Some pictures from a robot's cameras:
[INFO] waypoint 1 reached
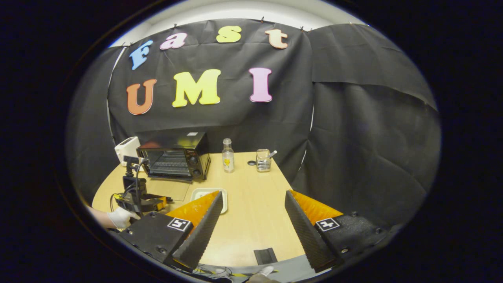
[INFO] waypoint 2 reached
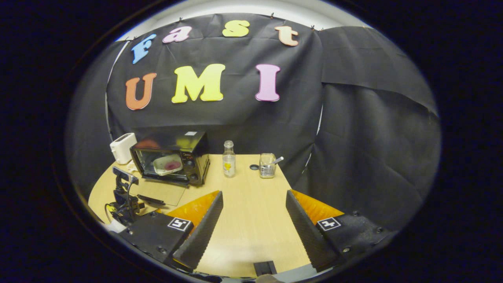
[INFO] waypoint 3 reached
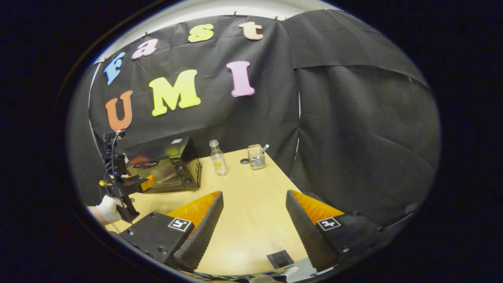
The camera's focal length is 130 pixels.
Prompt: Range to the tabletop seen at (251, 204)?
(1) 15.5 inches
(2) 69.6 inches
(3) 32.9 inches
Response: (1)

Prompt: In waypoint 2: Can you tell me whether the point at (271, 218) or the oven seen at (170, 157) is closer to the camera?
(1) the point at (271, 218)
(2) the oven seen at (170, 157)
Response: (1)

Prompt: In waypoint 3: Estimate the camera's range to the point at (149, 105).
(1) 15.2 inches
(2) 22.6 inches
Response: (2)

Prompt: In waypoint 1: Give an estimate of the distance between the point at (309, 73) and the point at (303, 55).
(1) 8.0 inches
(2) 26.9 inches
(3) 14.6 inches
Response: (1)

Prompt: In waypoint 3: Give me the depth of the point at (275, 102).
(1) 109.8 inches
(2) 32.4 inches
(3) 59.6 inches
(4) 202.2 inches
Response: (2)

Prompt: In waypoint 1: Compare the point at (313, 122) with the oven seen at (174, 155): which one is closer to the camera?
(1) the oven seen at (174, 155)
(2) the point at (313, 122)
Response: (1)

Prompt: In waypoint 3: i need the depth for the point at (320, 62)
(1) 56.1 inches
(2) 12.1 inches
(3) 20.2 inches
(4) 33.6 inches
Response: (3)

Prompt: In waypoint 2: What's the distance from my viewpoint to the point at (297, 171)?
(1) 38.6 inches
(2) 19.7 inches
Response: (1)

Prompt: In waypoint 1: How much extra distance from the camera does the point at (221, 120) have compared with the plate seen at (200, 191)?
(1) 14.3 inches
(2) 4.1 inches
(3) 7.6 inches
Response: (1)

